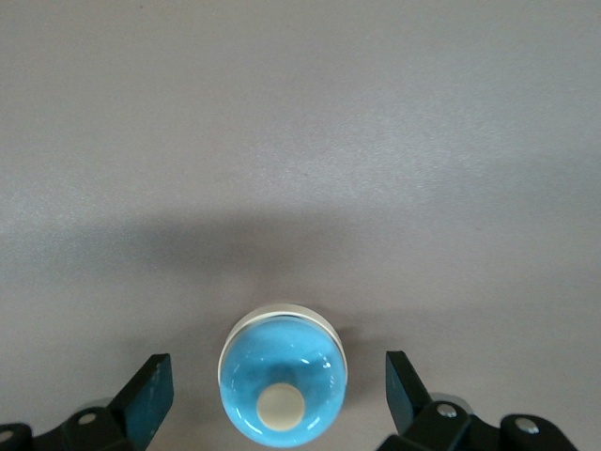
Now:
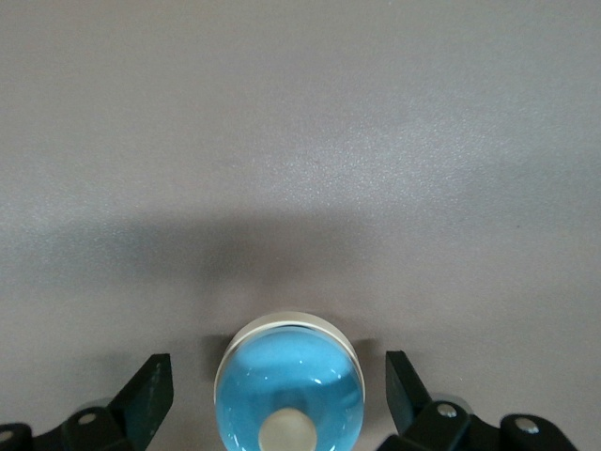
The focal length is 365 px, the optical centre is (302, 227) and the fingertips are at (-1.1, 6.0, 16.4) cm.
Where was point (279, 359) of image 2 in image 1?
[273, 343]
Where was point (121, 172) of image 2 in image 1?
[135, 183]
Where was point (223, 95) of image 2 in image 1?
[223, 116]
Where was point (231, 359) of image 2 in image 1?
[232, 345]
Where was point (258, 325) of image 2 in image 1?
[255, 315]
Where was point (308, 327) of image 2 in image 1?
[298, 316]
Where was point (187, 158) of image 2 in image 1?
[192, 171]
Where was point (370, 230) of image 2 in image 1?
[351, 233]
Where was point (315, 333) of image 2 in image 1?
[303, 321]
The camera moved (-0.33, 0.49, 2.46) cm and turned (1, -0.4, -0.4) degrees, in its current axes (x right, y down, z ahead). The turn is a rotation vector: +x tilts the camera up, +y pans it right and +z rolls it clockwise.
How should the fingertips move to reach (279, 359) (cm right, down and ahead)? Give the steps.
Same point in image 1: (273, 343)
Lens distortion: small
Corrected for the turn = (273, 343) rotated by (-1, 0.4, 0.4) degrees = (275, 350)
Disparity in y = 350 − 359 = -9 px, too small to triangulate
Estimated depth ≈ 13.5 cm
Right of the camera = (x − centre x) × depth ÷ focal length = (279 − 302) × 13.5 ÷ 365 = -0.9 cm
Down from the camera = (y − centre y) × depth ÷ focal length = (359 − 227) × 13.5 ÷ 365 = 4.9 cm
Offset = (right, down, depth) − fingertips = (-0.9, 4.9, 13.5) − (-1.1, 6.0, 16.4) = (0.2, -1.1, -2.9) cm
Between the fingers? maybe
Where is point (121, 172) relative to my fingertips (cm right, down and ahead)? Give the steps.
Same point in image 1: (135, 183)
Lens distortion: small
Corrected for the turn = (135, 183) rotated by (-1, 0.4, 0.4) degrees = (139, 188)
Disparity in x = 139 − 121 = 18 px
Pixels from centre = 139 − 302 = -163 px
Depth = (focal length × move right − pixels from centre × move ahead) ÷ disparity = (365 × (-0.33) − (-163) × 2.46) ÷ 18 = (-120.45 − (-400.98)) ÷ 18 = 280.53 ÷ 18 = 15.6 cm
Right of the camera = (x − centre x) × depth ÷ focal length = (121 − 302) × 15.6 ÷ 365 = -7.7 cm
Down from the camera = (y − centre y) × depth ÷ focal length = (172 − 227) × 15.6 ÷ 365 = -2.4 cm
Offset = (right, down, depth) − fingertips = (-7.7, -2.4, 15.6) − (-1.1, 6.0, 16.4) = (-6.6, -8.4, -0.8) cm
Between the fingers? no
